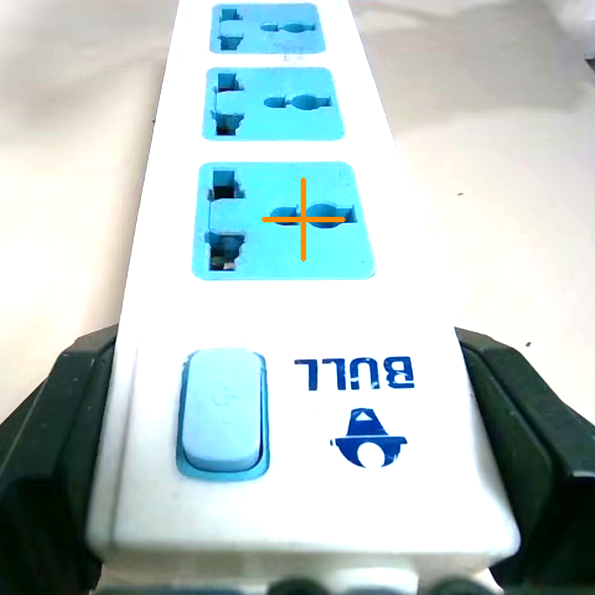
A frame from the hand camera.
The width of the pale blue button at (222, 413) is 11 mm.
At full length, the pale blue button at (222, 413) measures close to 17 mm.
